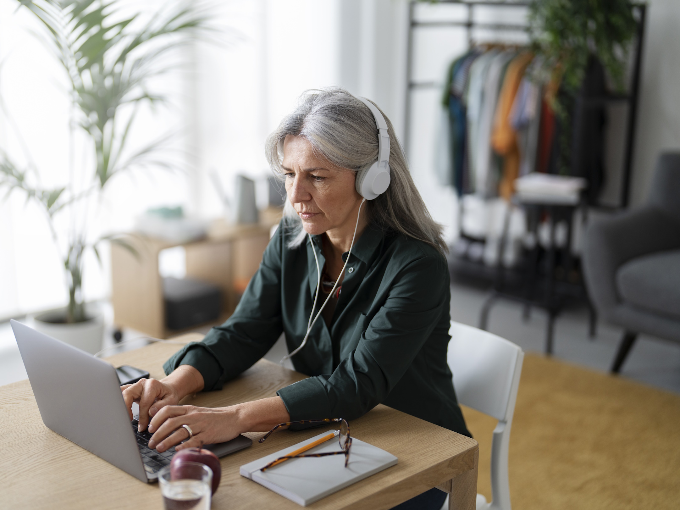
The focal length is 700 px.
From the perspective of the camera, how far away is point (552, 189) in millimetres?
3393

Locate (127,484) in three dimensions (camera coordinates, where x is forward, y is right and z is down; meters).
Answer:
(1.01, -0.31, 0.33)

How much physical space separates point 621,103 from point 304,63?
1.92 metres

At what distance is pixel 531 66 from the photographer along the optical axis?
12.5ft

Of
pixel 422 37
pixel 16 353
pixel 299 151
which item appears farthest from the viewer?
pixel 422 37

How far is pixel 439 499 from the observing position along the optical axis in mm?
1381

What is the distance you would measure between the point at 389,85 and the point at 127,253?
8.23 ft

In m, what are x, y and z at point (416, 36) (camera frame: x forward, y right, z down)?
(4.95, 0.54, -1.54)

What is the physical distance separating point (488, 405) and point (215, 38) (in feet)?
10.7

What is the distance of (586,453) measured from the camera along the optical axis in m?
2.48

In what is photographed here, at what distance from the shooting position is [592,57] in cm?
370

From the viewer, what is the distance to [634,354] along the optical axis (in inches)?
131

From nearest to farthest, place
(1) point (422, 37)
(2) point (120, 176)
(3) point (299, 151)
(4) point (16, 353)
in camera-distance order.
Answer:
1. (3) point (299, 151)
2. (4) point (16, 353)
3. (2) point (120, 176)
4. (1) point (422, 37)

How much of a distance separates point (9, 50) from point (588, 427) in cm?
306

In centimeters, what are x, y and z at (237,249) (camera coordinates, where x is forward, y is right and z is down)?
(379, -55, -3)

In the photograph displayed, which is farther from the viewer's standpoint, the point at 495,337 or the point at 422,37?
the point at 422,37

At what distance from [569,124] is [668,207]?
2.18ft

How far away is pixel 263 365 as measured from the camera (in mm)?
1523

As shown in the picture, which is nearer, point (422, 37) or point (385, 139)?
point (385, 139)

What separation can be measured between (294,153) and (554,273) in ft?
8.46

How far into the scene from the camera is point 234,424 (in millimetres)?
1153

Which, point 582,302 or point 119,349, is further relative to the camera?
point 582,302

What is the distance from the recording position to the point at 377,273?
145 centimetres
